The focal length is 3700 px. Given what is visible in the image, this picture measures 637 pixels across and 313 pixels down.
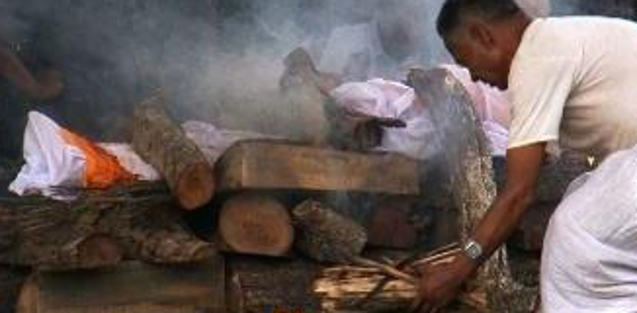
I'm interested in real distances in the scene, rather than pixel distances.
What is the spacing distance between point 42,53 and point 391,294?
171 inches

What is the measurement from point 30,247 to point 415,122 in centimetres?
167

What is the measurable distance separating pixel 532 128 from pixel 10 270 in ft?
7.83

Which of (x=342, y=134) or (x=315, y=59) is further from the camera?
(x=315, y=59)

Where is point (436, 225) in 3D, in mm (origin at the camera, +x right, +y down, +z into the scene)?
(434, 255, 13572)

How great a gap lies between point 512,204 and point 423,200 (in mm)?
1697

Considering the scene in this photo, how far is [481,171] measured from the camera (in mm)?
13228

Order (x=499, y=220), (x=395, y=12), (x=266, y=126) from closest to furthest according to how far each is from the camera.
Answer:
(x=499, y=220) < (x=266, y=126) < (x=395, y=12)

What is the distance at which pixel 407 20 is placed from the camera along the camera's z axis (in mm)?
16685

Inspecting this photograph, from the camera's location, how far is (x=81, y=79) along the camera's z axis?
1656 centimetres

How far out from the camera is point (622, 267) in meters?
12.1

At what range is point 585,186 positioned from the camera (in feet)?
40.3

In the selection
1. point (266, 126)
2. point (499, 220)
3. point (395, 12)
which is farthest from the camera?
point (395, 12)

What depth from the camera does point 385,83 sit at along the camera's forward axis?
13987mm

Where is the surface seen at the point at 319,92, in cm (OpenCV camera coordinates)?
(0, -24, 1380)

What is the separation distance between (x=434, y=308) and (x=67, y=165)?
5.04 feet

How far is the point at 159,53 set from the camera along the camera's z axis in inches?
629

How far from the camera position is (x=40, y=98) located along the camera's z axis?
16672mm

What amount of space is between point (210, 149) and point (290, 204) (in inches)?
15.8

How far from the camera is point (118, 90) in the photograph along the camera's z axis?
16.3m

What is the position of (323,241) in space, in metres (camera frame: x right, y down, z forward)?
(0.02, 0.30, 12.87)

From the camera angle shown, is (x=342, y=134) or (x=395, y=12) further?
(x=395, y=12)
